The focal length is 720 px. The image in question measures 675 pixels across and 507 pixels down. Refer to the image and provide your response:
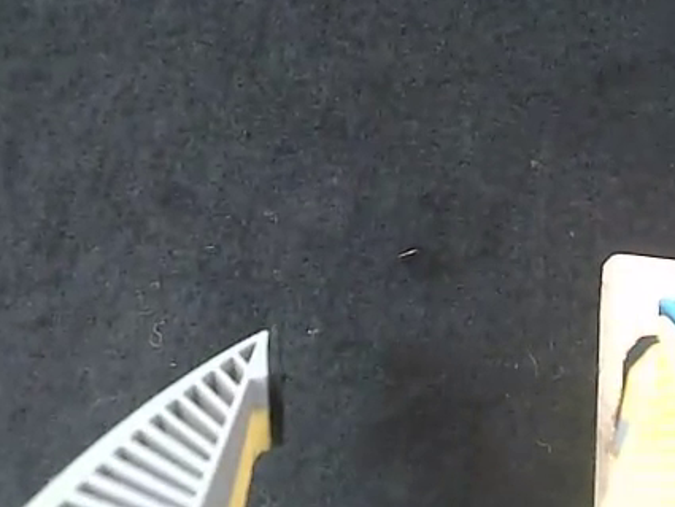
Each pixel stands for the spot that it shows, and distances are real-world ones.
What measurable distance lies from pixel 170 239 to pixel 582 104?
111 mm

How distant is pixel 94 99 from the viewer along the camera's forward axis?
0.638 feet

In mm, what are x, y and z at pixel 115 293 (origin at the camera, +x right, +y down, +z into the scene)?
(-54, 10, 175)

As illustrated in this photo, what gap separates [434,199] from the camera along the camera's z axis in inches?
7.09

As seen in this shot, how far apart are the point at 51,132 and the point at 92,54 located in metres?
0.026

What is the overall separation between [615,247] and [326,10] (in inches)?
3.93

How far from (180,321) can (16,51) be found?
0.096 m

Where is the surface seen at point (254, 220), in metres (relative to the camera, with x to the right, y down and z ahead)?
(-0.021, -0.008, 0.180)

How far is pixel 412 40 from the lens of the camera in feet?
0.646

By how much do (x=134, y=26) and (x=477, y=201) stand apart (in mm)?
108

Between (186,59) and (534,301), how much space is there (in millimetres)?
112

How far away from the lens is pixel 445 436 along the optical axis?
16.1cm

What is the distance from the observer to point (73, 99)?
19.5cm

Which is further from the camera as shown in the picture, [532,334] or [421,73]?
[421,73]

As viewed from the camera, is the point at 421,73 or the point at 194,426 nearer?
the point at 194,426

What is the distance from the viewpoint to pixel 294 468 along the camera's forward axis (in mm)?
159

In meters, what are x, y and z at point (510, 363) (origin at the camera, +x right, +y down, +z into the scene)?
(0.039, 0.025, 0.166)

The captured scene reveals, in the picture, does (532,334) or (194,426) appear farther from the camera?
(532,334)

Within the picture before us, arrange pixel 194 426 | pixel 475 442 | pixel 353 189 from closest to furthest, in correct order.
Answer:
pixel 194 426
pixel 475 442
pixel 353 189

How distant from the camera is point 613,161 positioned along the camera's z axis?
18.2 centimetres

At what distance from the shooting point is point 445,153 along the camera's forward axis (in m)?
0.184

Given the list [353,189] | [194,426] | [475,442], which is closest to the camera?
[194,426]

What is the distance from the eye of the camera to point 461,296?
0.171 m
